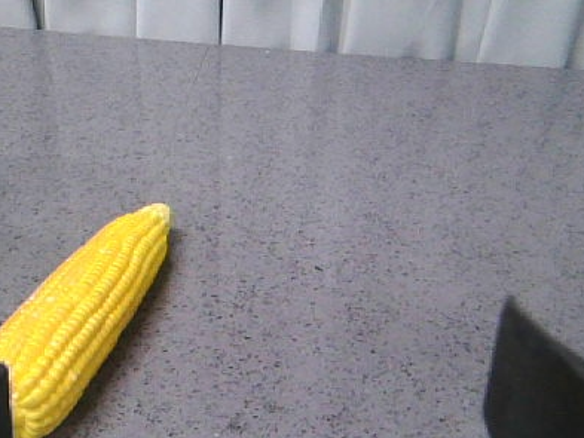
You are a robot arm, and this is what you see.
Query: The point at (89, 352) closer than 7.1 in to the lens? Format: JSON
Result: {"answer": false}
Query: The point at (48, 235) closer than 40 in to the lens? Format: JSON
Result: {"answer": true}
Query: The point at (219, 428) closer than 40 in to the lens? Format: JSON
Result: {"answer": true}
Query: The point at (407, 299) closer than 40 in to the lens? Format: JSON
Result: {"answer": true}
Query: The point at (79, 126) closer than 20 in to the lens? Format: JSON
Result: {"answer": false}
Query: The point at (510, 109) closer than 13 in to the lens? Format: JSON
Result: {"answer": false}
